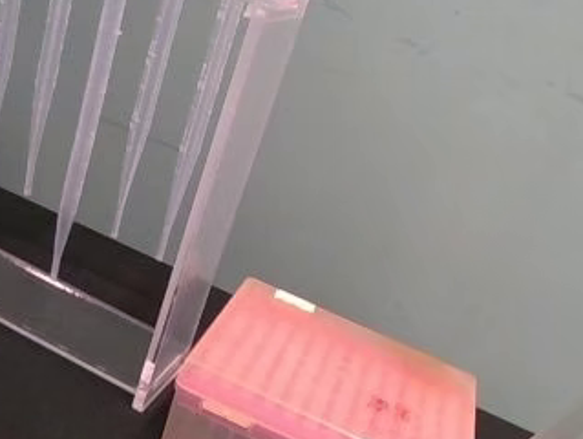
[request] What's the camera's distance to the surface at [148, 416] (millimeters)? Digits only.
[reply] 306
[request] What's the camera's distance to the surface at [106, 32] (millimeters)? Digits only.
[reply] 282
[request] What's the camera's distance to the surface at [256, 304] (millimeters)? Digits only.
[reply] 318
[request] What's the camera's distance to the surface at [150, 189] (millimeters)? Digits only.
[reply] 743
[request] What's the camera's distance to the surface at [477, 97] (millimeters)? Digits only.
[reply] 625
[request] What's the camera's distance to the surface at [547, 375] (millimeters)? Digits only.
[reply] 690
